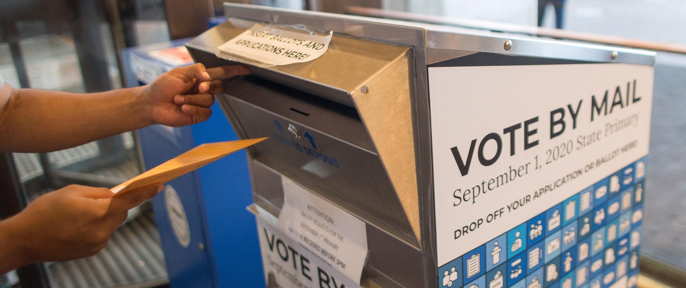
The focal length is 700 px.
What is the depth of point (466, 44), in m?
0.792
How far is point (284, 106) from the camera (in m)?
0.956
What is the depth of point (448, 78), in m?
0.796
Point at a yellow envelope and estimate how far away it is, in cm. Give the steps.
Position in the image: (184, 163)
Edges: (112, 191), (265, 137)
Size in pixels = √((265 − 112)² + (191 − 137)²) = 162 px
Actual size ≈ 20.2 cm
Distance = focal length × actual size ÷ size in pixels = 700 × 20.2 ÷ 162 = 87.3 cm
